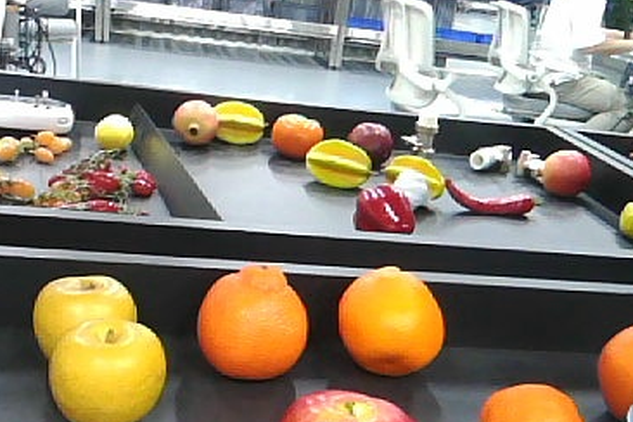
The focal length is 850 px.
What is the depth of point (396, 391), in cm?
75.3
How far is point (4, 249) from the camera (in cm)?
74.3
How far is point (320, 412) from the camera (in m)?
0.533
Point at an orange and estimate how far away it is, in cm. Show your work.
Position in the image: (253, 320)
Edge pixels: (253, 265), (253, 379)
Apparent size = 379 - 265 = 114 px
Physical size ≈ 9.6 cm
Depth = focal length * physical size / apparent size = 850 * 9.6 / 114 = 71.6 cm
